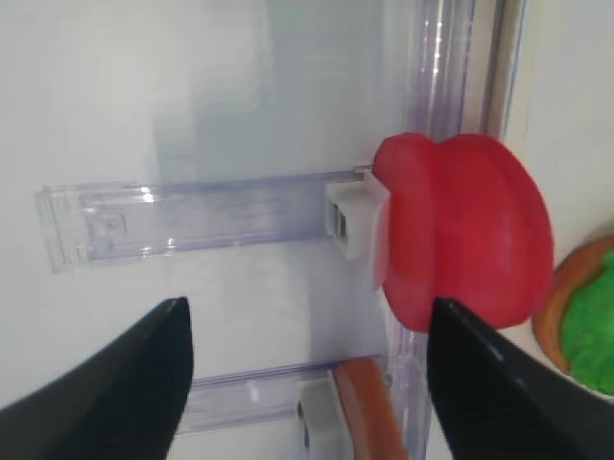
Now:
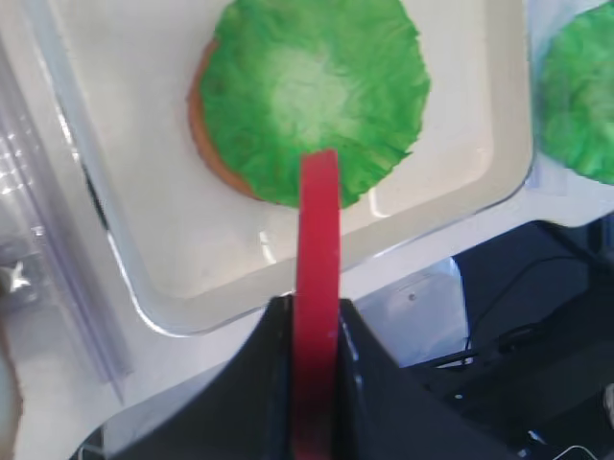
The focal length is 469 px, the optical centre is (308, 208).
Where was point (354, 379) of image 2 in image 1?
on the gripper
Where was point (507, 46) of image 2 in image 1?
out of view
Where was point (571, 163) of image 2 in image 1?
out of view
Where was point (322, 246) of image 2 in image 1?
moved
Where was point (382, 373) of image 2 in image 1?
on the gripper
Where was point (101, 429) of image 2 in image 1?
out of view
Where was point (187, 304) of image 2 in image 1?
hidden
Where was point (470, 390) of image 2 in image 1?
out of view
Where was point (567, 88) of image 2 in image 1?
out of view
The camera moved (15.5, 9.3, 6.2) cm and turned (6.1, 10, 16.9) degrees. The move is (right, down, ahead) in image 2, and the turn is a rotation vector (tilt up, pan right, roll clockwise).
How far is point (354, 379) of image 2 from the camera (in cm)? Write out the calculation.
Match in image 1: it moves with the camera, so can't triangulate
Estimated depth ≈ 7.9 cm
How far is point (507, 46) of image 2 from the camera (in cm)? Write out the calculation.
Match in image 1: out of view, so can't triangulate
Estimated depth ≈ 28.5 cm
